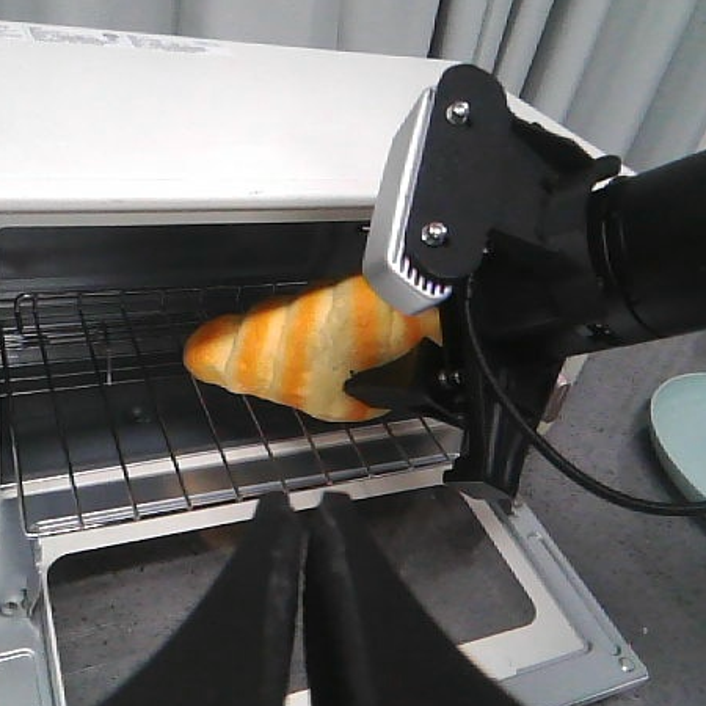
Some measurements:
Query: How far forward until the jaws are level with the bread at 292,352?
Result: About 25.0 cm along the axis.
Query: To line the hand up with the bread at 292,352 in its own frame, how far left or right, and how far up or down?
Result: Move 0.4 cm to the left and 7.0 cm down.
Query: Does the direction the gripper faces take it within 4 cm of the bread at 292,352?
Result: nope
